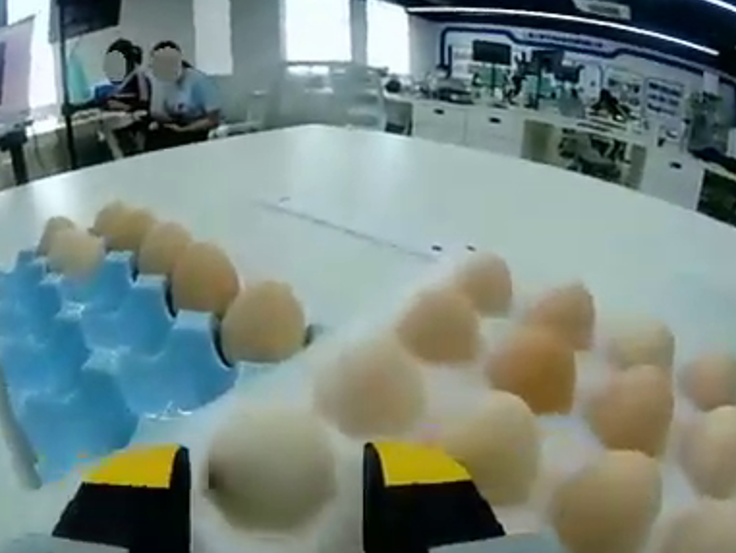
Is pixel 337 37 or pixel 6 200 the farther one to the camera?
pixel 337 37

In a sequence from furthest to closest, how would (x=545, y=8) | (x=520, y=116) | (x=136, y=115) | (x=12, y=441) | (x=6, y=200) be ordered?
(x=545, y=8), (x=520, y=116), (x=136, y=115), (x=6, y=200), (x=12, y=441)

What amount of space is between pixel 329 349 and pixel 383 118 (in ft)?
9.21

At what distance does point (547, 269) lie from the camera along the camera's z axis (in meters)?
0.35

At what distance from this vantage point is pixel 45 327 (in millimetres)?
165

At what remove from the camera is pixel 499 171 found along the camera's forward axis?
69.9 cm

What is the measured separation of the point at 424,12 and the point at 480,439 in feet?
23.76

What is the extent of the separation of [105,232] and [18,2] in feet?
15.59

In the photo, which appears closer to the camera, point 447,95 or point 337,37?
point 447,95

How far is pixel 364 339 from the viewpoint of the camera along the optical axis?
16.9 centimetres

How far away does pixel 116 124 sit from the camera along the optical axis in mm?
1846

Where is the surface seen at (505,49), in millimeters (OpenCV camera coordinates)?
(2089, -3068, 4869)

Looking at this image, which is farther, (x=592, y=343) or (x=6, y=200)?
(x=6, y=200)

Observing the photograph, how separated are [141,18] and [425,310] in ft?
17.11

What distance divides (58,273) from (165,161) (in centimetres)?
54.1

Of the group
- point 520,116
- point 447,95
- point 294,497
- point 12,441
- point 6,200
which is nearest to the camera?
point 294,497

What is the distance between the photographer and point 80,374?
0.14m

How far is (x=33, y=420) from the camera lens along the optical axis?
0.12 meters

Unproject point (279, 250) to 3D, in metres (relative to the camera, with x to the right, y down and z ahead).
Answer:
(-0.077, -0.023, 0.350)

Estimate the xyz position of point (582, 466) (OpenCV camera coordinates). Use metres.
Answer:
(0.075, 0.062, 0.112)

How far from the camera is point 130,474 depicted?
0.08 metres

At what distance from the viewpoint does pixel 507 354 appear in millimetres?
164

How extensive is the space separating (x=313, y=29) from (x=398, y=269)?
5903 millimetres
